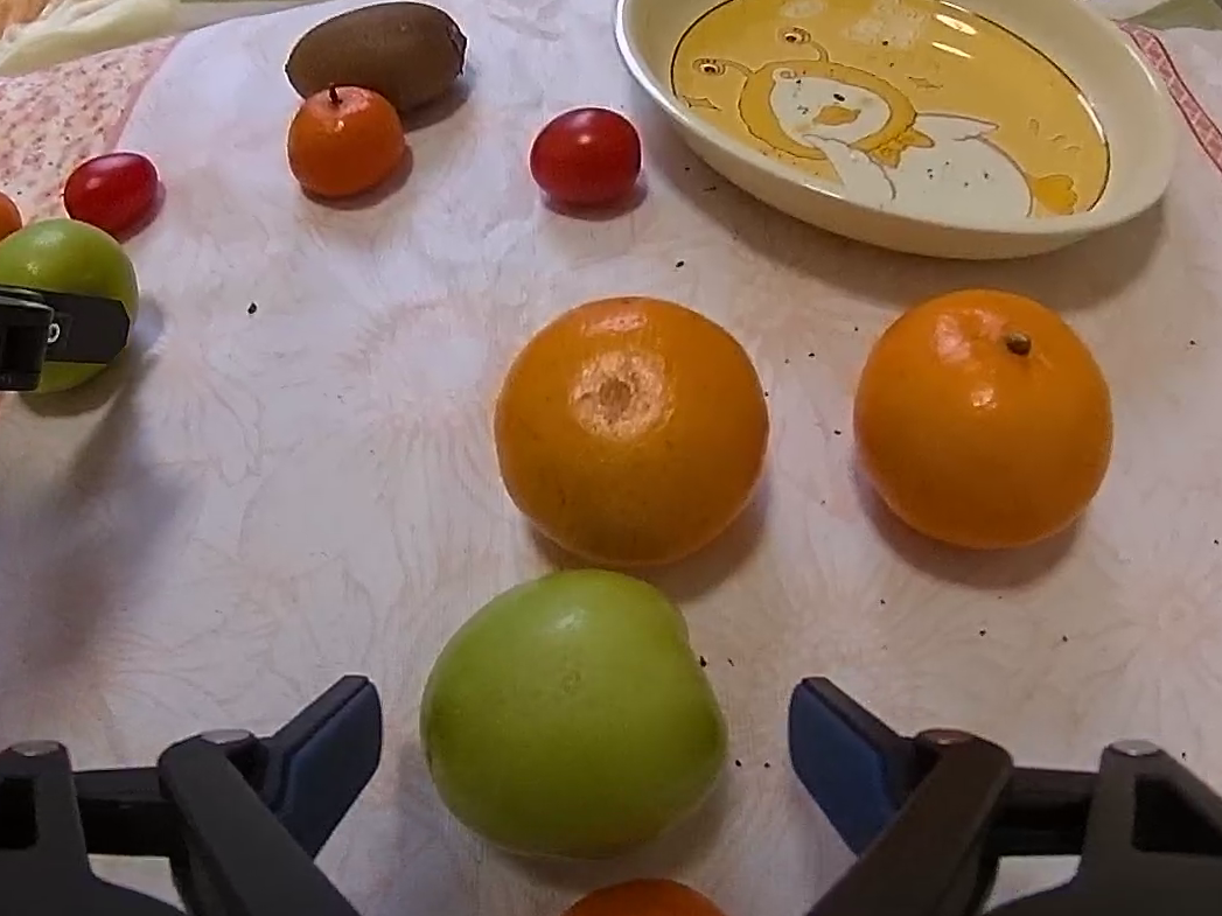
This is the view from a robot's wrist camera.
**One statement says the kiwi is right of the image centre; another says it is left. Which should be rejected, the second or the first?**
The first.

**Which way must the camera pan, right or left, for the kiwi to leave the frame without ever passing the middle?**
Right.

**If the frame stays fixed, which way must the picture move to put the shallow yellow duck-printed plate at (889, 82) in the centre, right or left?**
Left.

